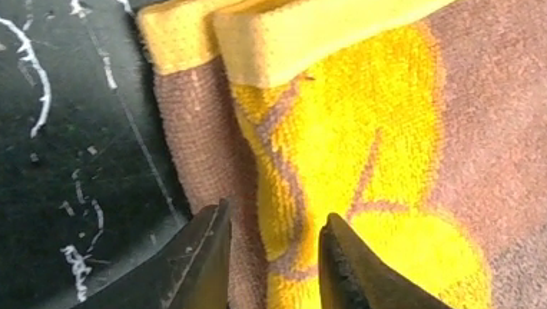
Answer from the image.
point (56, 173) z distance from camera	14.9 cm
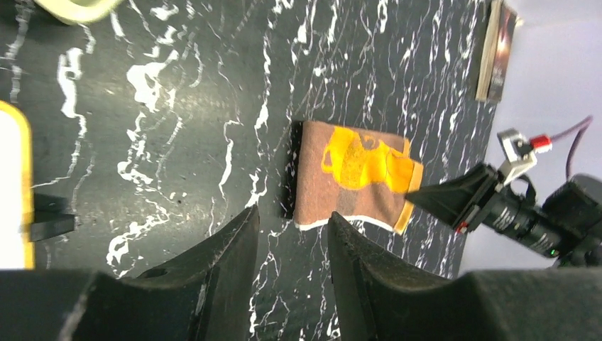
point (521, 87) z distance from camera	80.9 cm
